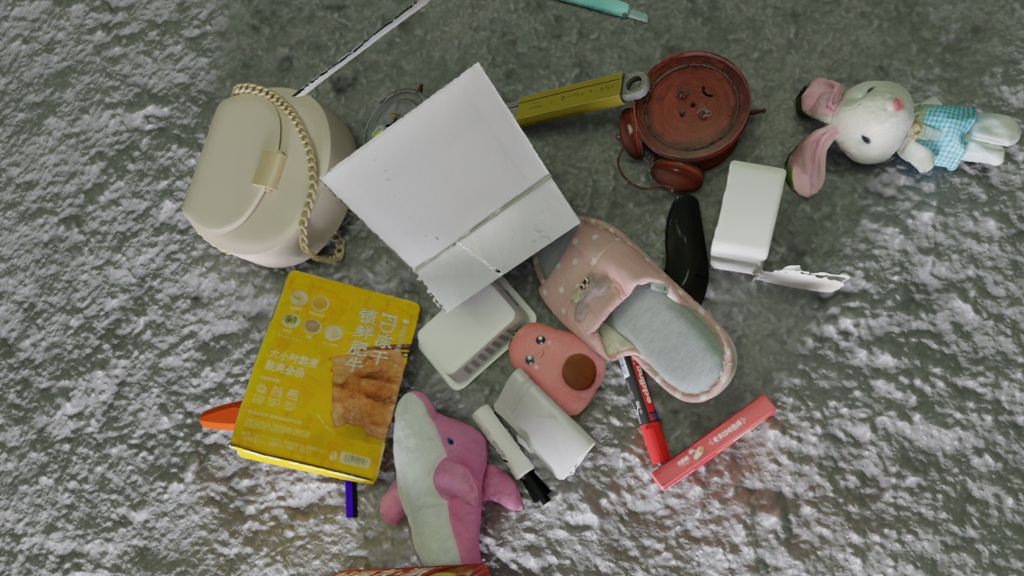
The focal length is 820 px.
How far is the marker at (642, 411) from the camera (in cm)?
87.7
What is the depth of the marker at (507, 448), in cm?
90.6
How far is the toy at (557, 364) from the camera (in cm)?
89.5
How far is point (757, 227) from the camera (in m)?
0.77
